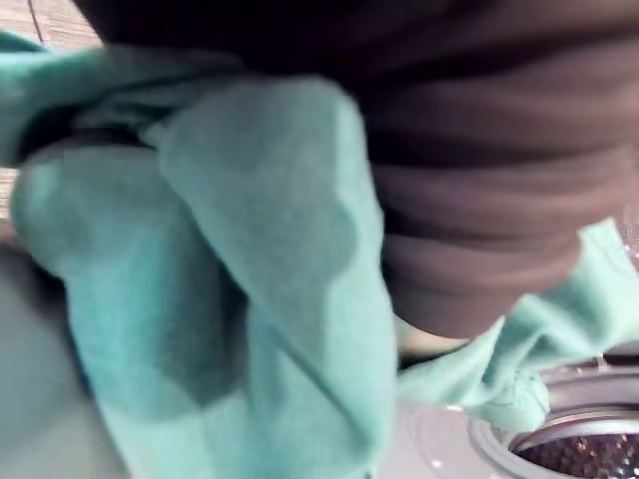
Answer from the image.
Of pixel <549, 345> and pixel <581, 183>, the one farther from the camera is pixel <549, 345>.
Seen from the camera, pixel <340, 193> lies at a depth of 5.3 cm.
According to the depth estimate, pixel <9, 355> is 7.8 cm from the camera.
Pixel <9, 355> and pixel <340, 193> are 9.7 cm apart.
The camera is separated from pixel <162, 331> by 7.6 cm.
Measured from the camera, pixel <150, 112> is 6.6 cm away.
